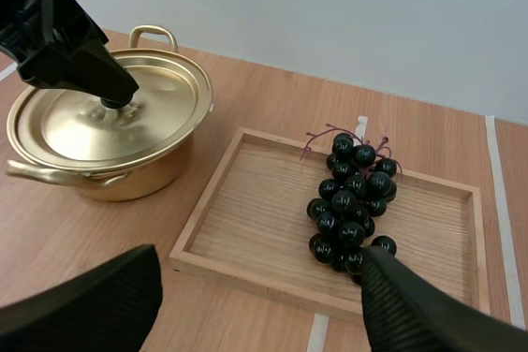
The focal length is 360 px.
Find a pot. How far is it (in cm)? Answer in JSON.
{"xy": [123, 170], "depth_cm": 28.9}
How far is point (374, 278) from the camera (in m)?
0.10
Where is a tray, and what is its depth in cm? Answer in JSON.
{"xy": [254, 217], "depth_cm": 34.0}
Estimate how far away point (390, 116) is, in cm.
46.0
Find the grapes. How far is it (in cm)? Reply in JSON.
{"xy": [352, 203], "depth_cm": 29.3}
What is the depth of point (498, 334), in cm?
6.2
